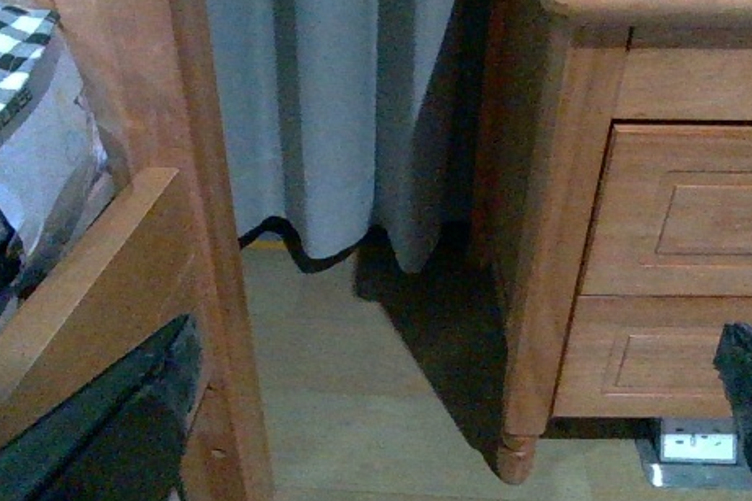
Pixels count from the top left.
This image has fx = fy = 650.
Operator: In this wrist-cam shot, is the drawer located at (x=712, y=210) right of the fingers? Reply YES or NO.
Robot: YES
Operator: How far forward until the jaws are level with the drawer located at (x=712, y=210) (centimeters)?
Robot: Still 30.5 cm.
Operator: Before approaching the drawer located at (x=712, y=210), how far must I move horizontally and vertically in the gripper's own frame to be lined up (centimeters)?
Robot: It's 20.7 cm right and 15.4 cm down in the gripper's frame.
